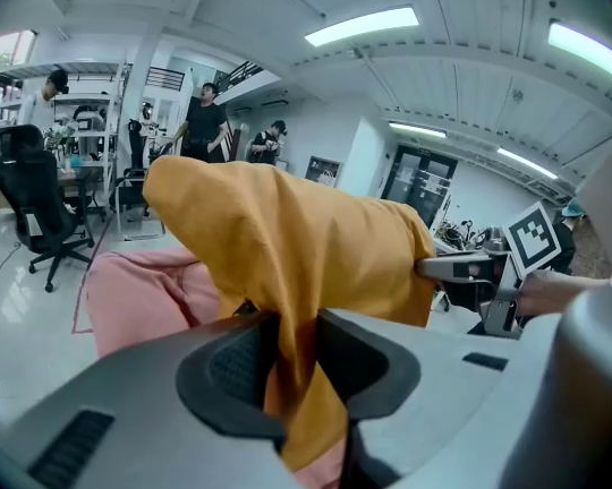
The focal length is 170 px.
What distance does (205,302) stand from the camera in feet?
0.788

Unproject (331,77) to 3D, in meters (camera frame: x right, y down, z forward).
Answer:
(0.531, -3.073, 2.323)

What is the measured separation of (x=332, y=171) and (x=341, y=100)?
1683 mm

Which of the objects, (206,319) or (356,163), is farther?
(356,163)

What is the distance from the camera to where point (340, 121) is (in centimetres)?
315.8

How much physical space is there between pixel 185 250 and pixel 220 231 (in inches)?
8.03

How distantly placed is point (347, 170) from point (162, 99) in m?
7.145

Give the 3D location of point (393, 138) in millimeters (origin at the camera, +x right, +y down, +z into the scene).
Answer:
(2537, -2939, 4049)

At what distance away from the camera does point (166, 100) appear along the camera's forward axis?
12.477ft

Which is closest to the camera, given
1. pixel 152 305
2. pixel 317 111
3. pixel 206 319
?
pixel 152 305

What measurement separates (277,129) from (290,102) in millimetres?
2632

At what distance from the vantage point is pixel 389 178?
492.2cm

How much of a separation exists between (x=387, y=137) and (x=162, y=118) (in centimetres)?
773.7

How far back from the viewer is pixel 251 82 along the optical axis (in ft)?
10.219

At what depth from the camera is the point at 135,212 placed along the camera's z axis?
5.312 feet

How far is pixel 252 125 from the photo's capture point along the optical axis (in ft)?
16.702

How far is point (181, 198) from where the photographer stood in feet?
0.286

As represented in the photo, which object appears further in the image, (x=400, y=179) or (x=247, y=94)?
(x=400, y=179)

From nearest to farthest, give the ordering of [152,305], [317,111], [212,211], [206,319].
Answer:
[212,211] < [152,305] < [206,319] < [317,111]

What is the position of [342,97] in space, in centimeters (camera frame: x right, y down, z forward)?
(87.0, -321.2, 297.8)

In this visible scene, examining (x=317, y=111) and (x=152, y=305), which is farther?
(x=317, y=111)

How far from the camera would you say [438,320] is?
1.738 meters

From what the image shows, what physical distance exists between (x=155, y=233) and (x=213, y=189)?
6.974ft
